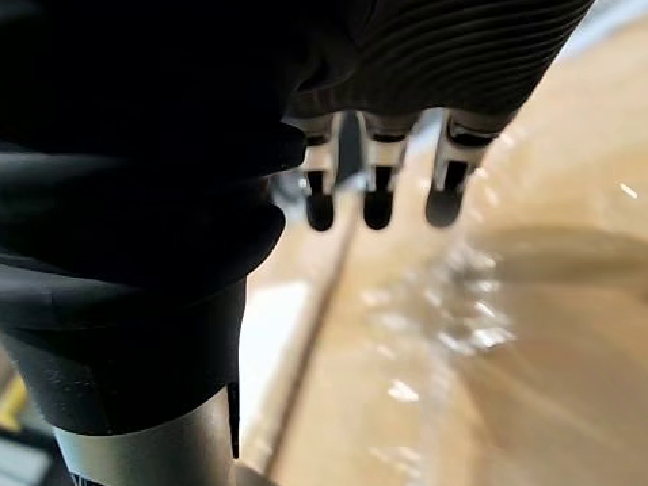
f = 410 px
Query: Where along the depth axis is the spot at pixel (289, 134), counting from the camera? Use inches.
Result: It's 2.7 in away.
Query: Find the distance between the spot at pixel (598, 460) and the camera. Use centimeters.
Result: Roughly 11.6 cm from the viewpoint.
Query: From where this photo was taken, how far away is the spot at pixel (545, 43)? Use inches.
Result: 3.5 in from the camera.
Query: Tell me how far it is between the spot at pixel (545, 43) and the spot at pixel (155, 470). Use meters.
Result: My estimate is 0.120 m.
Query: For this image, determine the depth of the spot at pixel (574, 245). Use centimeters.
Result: I'd say 16.3 cm.
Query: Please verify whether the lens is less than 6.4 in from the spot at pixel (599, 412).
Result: Yes.
